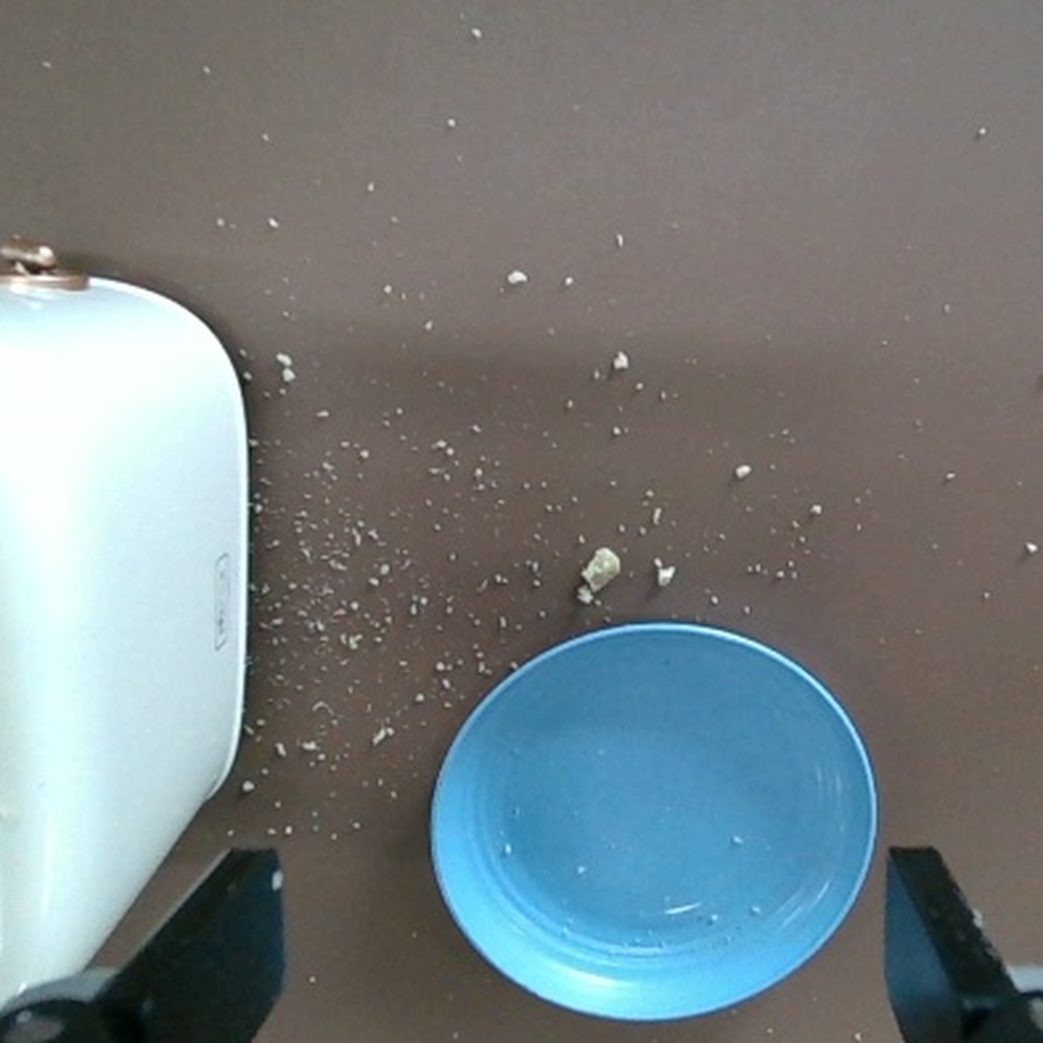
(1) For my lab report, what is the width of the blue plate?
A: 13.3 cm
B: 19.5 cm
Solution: B
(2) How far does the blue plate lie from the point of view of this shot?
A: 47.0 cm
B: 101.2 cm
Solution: A
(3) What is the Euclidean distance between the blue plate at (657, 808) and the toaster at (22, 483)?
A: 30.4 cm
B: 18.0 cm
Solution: A
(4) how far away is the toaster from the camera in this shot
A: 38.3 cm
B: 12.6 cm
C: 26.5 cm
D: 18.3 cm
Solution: C
